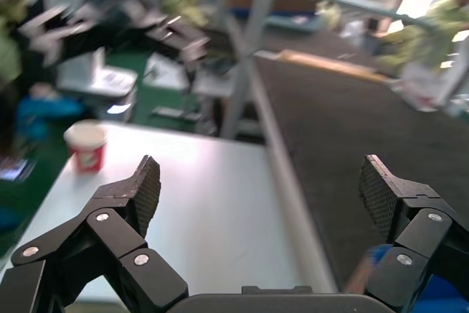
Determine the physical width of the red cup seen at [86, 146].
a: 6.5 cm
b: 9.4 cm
b: 9.4 cm
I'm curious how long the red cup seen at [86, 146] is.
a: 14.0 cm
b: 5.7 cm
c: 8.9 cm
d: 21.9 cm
a: 14.0 cm
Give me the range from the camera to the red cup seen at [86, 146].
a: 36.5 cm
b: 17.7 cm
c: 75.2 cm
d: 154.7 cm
c: 75.2 cm
